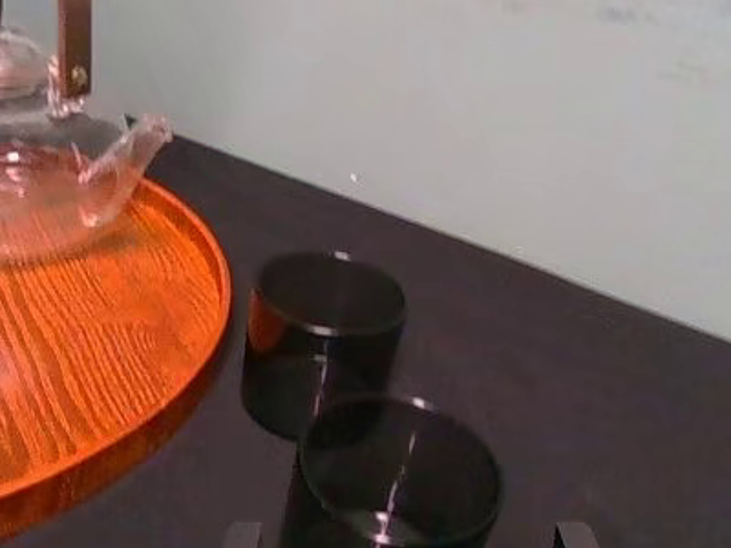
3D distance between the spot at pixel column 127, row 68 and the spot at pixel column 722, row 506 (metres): 0.526
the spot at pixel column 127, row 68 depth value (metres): 0.595
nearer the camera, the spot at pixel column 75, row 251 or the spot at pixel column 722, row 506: spot at pixel column 722, row 506
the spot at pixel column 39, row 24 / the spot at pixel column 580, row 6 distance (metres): 0.440
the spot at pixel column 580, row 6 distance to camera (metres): 0.436
